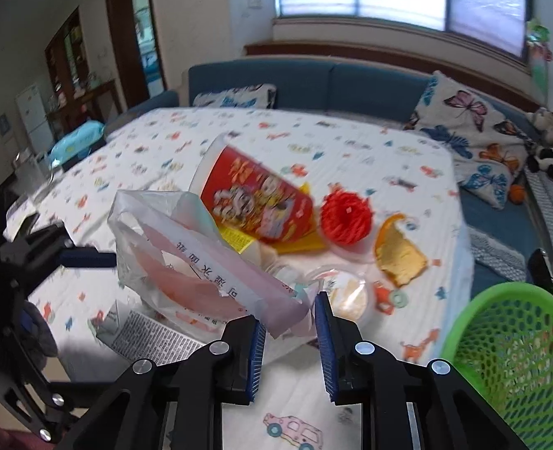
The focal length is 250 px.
Query: How far is the spot at pixel (343, 70) from where the picture was taken? A rough figure will do.
Result: 43 inches
Query: Let me know the depth of the spot at pixel (388, 78). A rough figure will do.
Result: 39 inches
Query: the camera and the spot at pixel (431, 110) more than 70 inches apart?
Result: no
Query: What's the camera depth reading for the spot at pixel (485, 353)? A rough figure will do.
Result: 11 inches
Query: Please compute the straight-line distance between the spot at pixel (431, 110) and the spot at pixel (260, 309). A rough figure will do.
Result: 46 inches
Query: How far back from the lens is the spot at pixel (244, 201)? A rough figure will do.
Result: 9 inches
Query: Which lies at a shorter distance from the camera: the spot at pixel (260, 309) or the spot at pixel (448, 83)?
Result: the spot at pixel (260, 309)
Query: How far are the spot at pixel (343, 70) and the spot at pixel (485, 353) from each other? A rough figure will do.
Result: 51 inches
